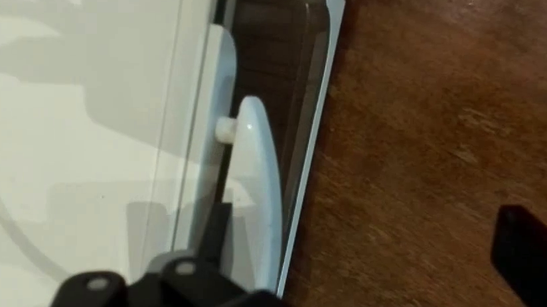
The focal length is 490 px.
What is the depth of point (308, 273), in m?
0.385
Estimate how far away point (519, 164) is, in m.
0.326
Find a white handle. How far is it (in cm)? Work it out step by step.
Location: (253, 191)
Opposite edges: (223, 196), (280, 192)
Size in pixels = √((280 - 223)² + (196 - 192)²) = 57 px
True size ≈ 2.1 cm
Distance = focal length · true size / size in pixels = 490 · 2.1 / 57 = 18.1 cm
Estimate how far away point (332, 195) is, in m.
0.370
